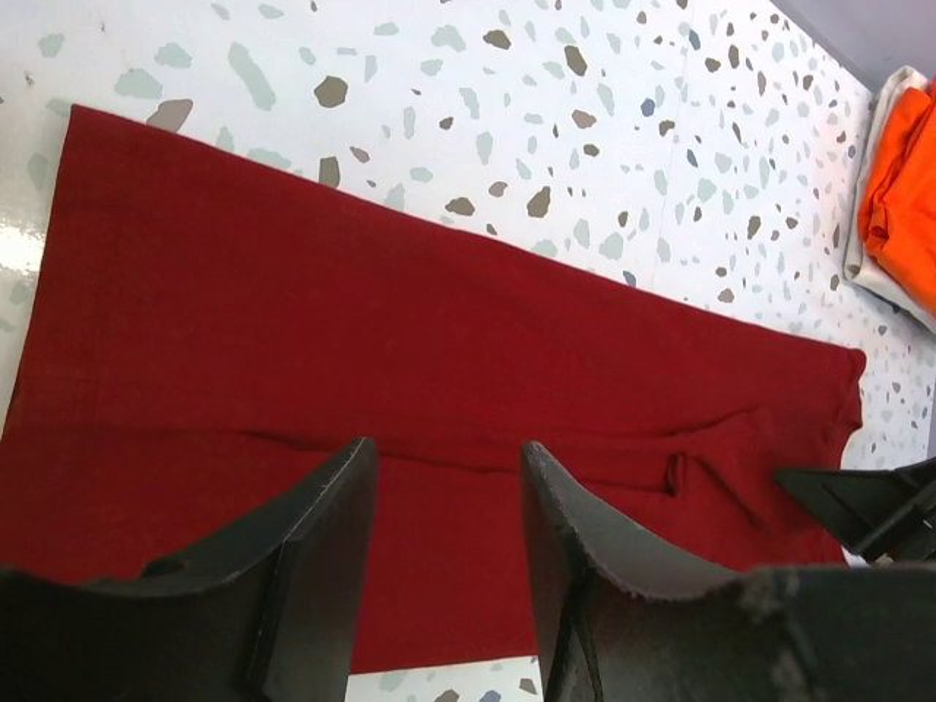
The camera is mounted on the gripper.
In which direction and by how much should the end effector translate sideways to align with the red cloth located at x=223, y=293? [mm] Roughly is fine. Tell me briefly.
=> About 109 mm to the left, I think.
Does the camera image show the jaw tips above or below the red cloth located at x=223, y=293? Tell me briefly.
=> The jaw tips appear below the red cloth located at x=223, y=293 in the camera image.
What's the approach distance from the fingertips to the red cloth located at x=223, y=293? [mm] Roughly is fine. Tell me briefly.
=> Close to 117 mm.
